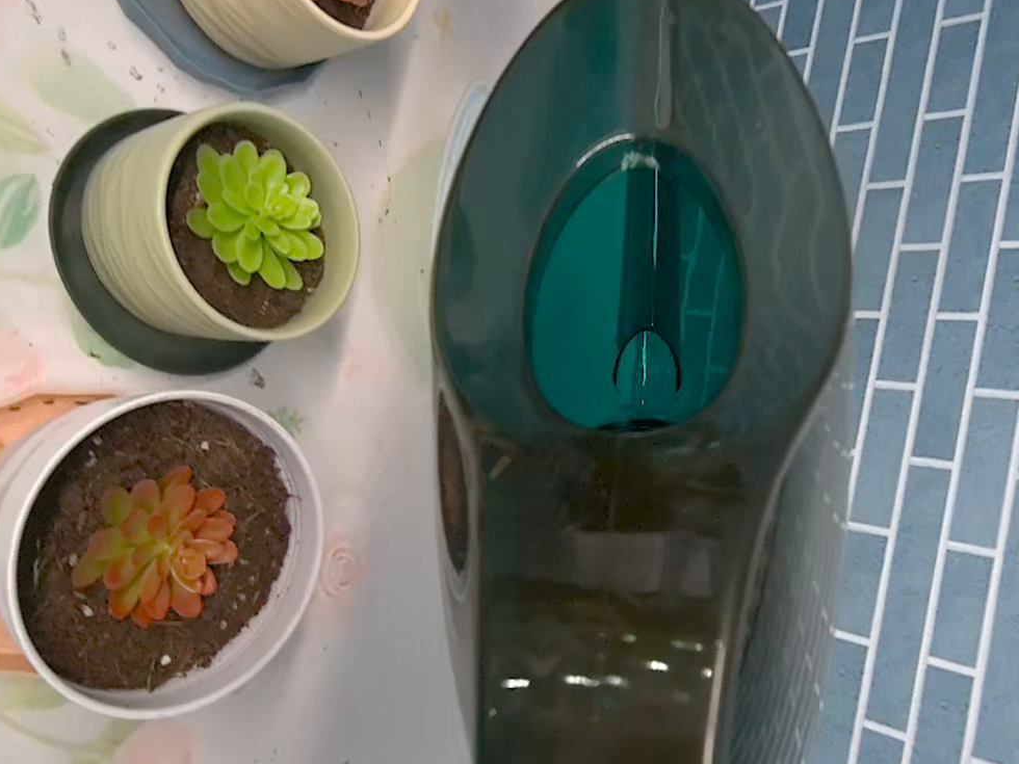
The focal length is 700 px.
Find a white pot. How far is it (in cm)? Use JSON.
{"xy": [16, 480], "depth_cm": 26.3}
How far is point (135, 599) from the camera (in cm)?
29.7
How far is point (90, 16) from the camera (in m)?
0.35
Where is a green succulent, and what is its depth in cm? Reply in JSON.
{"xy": [258, 216], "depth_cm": 32.8}
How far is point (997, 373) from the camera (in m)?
0.60
